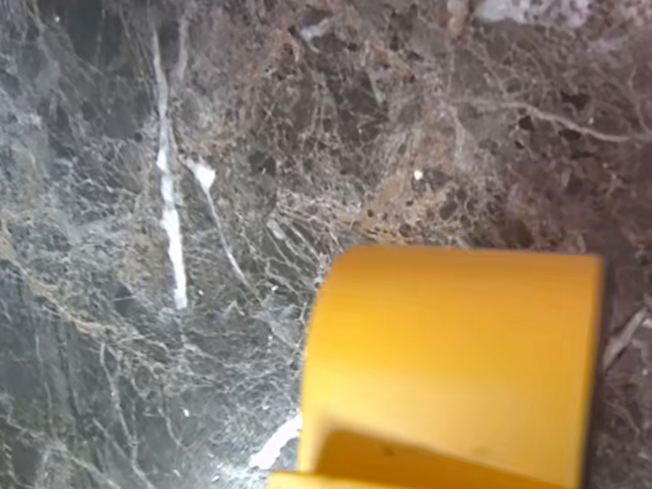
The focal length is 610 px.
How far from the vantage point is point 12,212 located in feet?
0.782

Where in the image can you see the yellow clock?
(451, 362)

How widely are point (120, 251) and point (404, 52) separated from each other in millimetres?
114

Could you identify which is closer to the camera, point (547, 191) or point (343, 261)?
point (343, 261)

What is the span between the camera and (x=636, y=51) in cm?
15.9

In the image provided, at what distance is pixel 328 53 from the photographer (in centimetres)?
19.4

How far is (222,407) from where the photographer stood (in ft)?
0.667

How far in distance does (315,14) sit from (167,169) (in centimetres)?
6.7

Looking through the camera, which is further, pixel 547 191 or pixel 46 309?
pixel 46 309

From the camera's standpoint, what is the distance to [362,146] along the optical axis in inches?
7.42

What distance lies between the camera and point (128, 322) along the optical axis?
0.218 meters

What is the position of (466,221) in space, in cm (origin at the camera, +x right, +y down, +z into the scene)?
(4.2, -0.6, 17.5)

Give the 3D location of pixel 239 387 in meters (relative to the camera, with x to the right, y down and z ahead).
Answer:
(-0.027, 0.045, 0.201)

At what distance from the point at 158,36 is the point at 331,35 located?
61mm

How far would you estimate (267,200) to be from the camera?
200mm

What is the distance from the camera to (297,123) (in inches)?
7.75

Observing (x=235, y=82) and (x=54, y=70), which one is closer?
(x=235, y=82)
